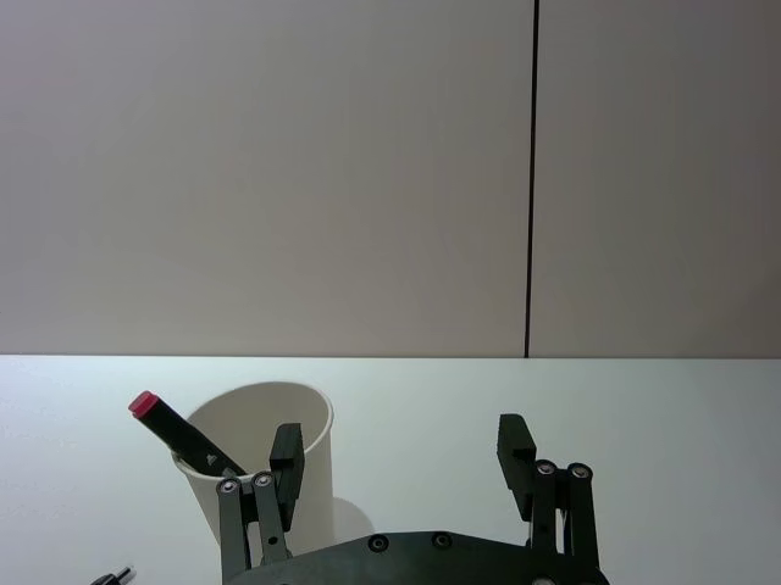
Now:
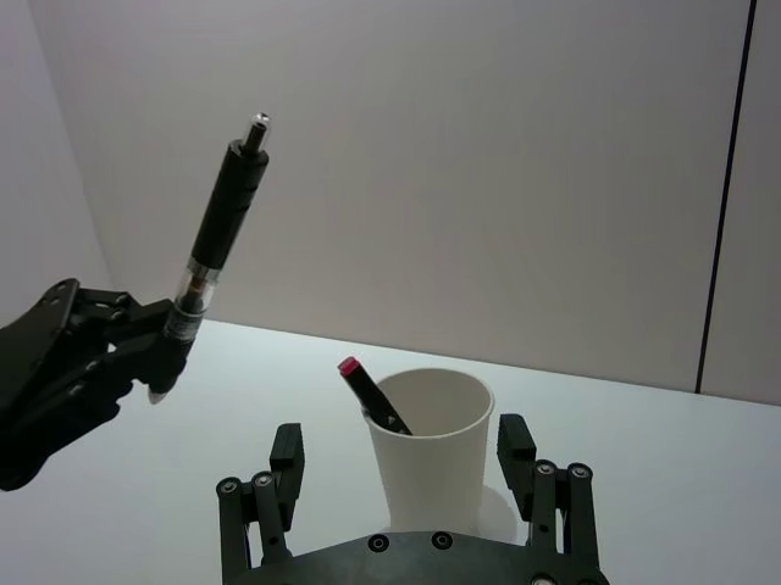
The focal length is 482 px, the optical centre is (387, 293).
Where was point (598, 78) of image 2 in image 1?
[405, 47]
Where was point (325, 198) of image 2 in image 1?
[108, 188]
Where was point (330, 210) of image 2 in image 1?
[117, 202]
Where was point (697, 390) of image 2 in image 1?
[526, 355]
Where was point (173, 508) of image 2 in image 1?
out of view
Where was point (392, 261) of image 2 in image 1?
[203, 258]
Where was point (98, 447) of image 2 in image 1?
out of view
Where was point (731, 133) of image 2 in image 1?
[530, 106]
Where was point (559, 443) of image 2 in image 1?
[405, 433]
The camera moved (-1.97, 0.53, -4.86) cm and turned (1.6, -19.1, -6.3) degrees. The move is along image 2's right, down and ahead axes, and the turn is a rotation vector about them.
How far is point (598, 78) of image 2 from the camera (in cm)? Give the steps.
Same point in image 1: (405, 47)
Lens distortion: small
With the camera's turn undone = (405, 47) rotated by (-1.6, 19.1, 6.3) degrees = (602, 58)
Shift in y = 58 - 78 = -20 px
Pixels from centre = 58 - 293 = -235 px
Depth = (focal length * move down - pixels from centre * move ahead) / shift = (482 * 0.53 - (-235) * (-4.86)) / (-20) = (255.46 - 1142.1) / (-20) = -886.64 / (-20) = 44.3 cm
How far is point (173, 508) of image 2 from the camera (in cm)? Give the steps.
Same point in image 1: out of view, so can't triangulate
Depth by eye ≈ 41.4 cm
